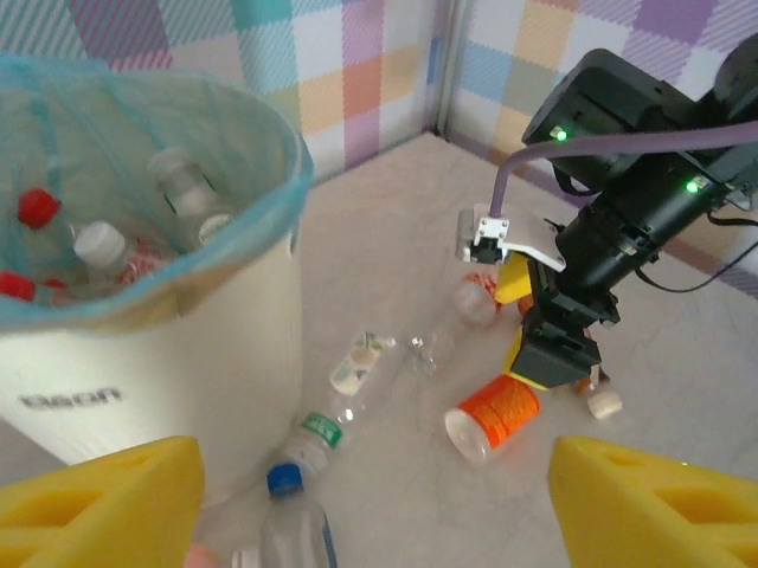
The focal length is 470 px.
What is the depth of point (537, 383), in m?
0.359
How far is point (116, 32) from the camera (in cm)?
48.2
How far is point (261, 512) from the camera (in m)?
0.423
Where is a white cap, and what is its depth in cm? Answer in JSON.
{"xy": [98, 245], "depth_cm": 34.3}
